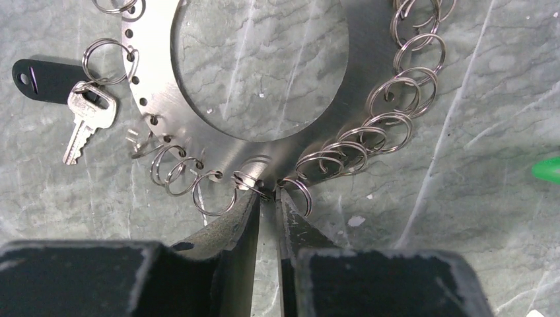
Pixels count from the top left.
(1) Suppose the black-tagged key at (45, 79) gets nudged to the left in the picture; would it end up more centred?
A) no B) yes
Solution: A)
(2) To look directly at the silver key at (94, 118), should a person sharing the camera's viewpoint turn left or right?
A) left B) right
Solution: A)
